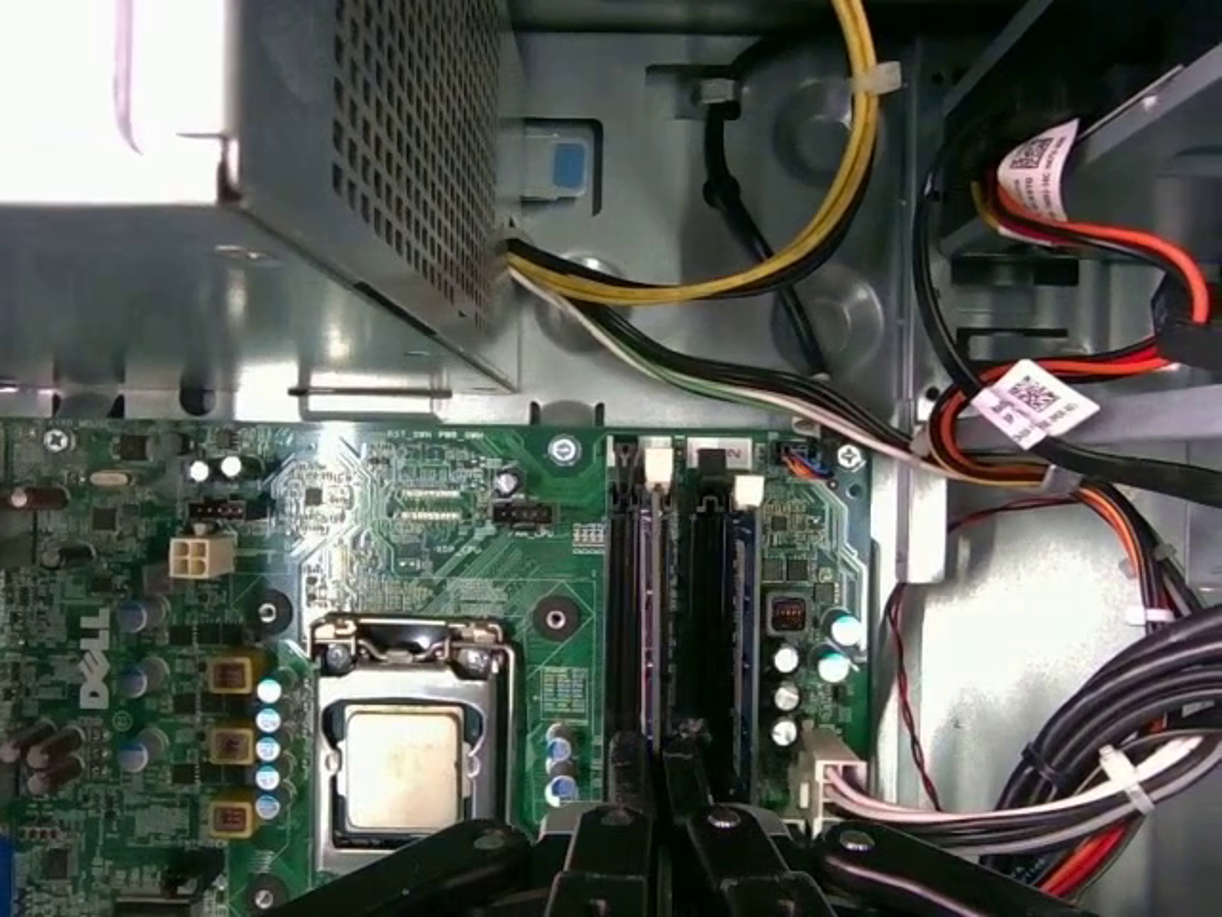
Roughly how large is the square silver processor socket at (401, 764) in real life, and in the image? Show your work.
True size: about 3.3 cm
Endpoints: (401, 705), (401, 833)
Size in the image = 833 - 705 = 128 px
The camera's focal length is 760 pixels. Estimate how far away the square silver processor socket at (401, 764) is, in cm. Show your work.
Distance = focal length * true size / size in the image = 760 * 3.3 / 128 = 19.6 cm
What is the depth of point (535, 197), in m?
0.205
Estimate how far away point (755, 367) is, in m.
0.195
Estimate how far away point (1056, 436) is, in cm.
12.9
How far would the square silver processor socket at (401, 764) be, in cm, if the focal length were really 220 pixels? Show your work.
Distance = focal length * true size / size in the image = 220 * 3.3 / 128 = 5.7 cm
